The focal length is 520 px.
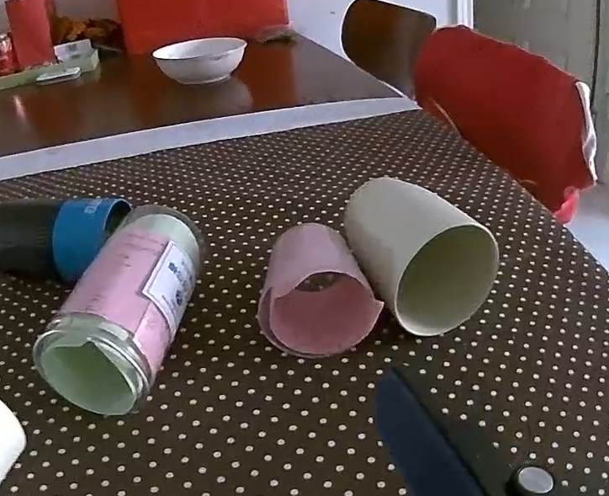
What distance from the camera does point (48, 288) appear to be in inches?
14.91

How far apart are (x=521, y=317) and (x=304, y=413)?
0.173 m

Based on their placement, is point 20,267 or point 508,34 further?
point 508,34

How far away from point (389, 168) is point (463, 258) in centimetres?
22.6

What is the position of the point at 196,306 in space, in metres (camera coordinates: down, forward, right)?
(0.042, 0.364, -0.076)

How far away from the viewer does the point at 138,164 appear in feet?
1.895

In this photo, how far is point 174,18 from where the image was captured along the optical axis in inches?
44.28

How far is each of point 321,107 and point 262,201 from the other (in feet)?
0.902

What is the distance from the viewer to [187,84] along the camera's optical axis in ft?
2.863

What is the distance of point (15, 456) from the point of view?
223 millimetres

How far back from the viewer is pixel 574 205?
596 mm

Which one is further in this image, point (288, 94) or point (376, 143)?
point (288, 94)

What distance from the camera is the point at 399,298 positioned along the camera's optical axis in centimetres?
33.6

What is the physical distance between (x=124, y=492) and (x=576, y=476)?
9.65 inches

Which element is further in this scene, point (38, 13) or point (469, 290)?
point (38, 13)

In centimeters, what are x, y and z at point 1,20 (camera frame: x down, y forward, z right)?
(-64.4, 116.1, -81.0)

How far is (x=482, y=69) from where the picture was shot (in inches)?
29.67

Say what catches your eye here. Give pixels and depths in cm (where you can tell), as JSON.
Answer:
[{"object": "black-and-blue cup", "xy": [52, 239], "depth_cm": 34.8}, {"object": "white bowl", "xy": [199, 58]}, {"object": "pink label", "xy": [119, 315], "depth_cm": 26.2}, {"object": "cream cup", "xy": [422, 269]}, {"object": "pink cup", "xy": [317, 302], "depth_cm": 32.4}]
